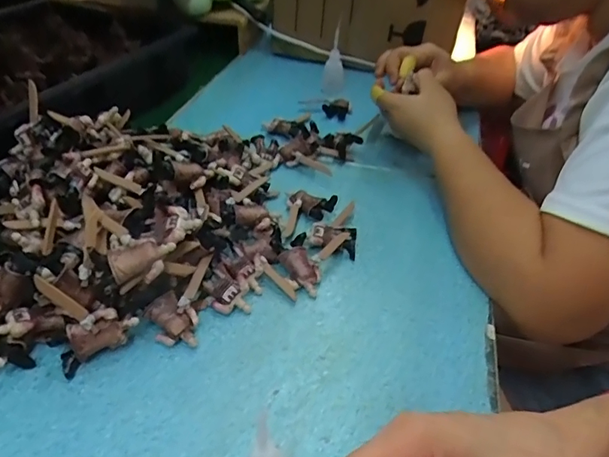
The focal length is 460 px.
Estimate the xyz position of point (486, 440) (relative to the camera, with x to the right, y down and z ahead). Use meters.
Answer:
(0.075, 0.087, 0.189)

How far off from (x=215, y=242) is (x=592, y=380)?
1.539 feet

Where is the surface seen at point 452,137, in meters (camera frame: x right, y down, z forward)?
(0.160, -0.098, 0.496)

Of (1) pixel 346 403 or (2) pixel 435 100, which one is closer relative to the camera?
(1) pixel 346 403

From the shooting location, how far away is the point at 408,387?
0.358 m

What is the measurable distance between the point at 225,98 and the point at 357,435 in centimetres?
53.3

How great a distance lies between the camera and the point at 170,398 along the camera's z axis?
0.337m

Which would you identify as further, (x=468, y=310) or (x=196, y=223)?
(x=468, y=310)

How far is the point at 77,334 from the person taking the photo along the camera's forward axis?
1.104ft

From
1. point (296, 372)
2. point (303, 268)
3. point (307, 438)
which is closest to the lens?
point (307, 438)

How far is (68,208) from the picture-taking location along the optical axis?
15.64 inches

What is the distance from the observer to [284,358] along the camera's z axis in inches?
14.55

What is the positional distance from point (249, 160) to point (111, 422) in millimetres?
327

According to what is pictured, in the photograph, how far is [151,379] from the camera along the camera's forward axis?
34.7 centimetres

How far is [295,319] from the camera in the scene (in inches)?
15.79

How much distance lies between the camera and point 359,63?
767mm

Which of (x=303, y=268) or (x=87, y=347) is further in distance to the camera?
(x=303, y=268)

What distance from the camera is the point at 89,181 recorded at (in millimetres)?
417

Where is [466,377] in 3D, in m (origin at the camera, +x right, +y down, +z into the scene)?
(0.130, 0.120, 0.371)

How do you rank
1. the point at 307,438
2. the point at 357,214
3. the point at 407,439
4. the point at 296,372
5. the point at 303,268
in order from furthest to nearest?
the point at 357,214, the point at 303,268, the point at 296,372, the point at 307,438, the point at 407,439

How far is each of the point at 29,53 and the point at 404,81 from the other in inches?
18.60

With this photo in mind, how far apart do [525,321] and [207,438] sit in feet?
0.962

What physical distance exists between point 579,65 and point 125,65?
551mm
